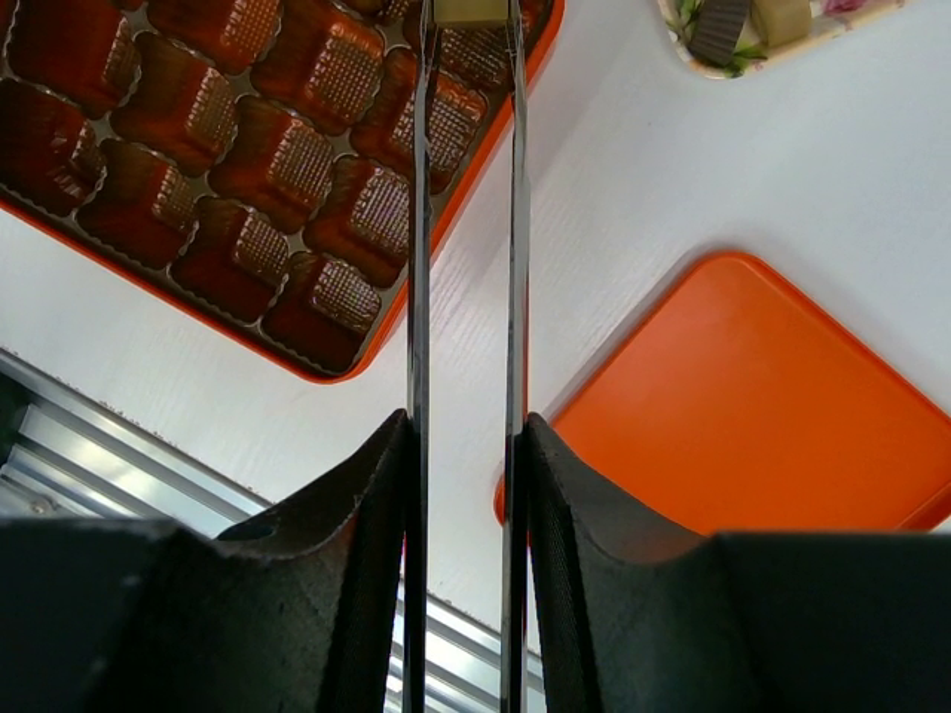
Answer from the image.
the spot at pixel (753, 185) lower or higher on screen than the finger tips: higher
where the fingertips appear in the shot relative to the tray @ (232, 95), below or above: below
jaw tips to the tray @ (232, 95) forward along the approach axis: 132 mm
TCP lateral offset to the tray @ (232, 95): 90 mm left
